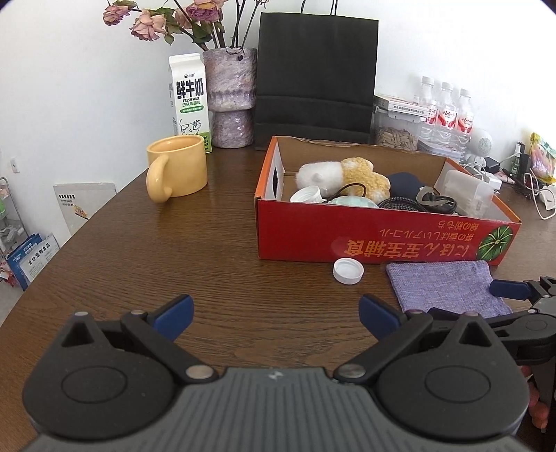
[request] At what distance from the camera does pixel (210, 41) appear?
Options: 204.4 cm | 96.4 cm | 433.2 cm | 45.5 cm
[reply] 45.5 cm
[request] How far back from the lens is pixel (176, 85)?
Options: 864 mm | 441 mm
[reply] 441 mm
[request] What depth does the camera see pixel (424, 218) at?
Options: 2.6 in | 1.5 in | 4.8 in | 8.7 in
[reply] 8.7 in
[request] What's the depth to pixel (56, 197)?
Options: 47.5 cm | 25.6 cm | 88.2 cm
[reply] 88.2 cm
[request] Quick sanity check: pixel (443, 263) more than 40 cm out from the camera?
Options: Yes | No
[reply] No
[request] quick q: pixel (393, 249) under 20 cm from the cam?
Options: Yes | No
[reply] No
